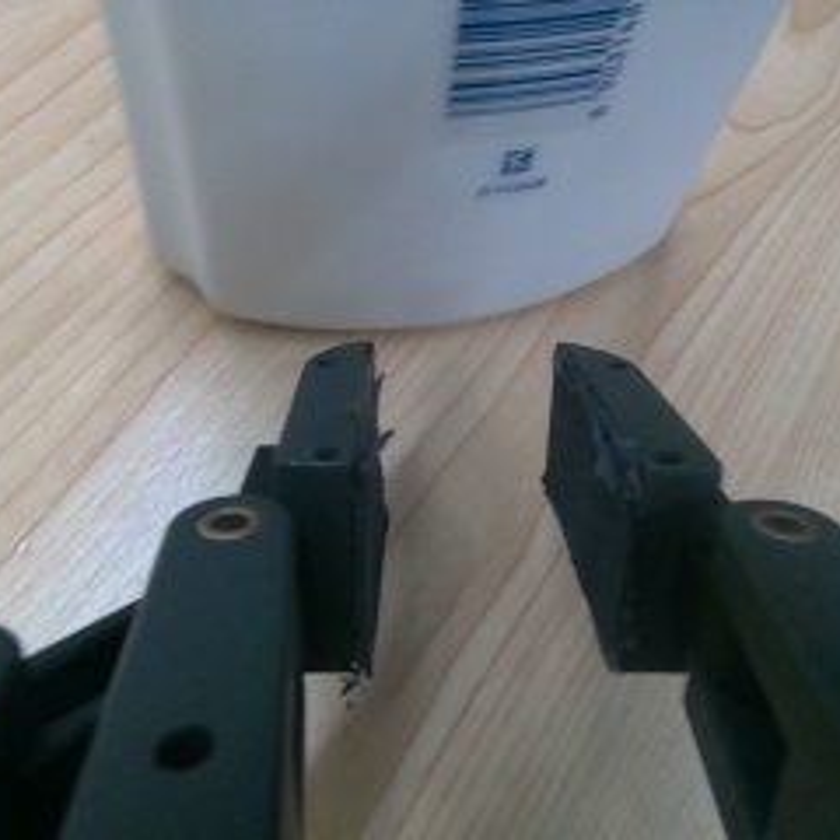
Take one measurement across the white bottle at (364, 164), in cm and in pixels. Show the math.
Actual size ≈ 9.2 cm
Opposite edges: (138, 164), (701, 164)
Size in pixels = 701 - 138 = 563 px
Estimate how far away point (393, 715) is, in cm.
11.4
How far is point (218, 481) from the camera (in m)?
0.13
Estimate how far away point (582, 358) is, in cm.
10.0
